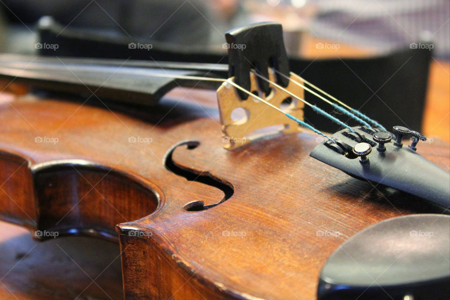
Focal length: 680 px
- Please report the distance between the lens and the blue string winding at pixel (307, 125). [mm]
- About 289 mm
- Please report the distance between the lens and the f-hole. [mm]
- About 298 mm
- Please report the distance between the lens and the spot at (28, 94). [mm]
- About 425 mm
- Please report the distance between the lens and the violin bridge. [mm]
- About 325 mm
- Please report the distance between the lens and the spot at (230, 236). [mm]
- About 244 mm
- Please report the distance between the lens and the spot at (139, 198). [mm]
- About 302 mm
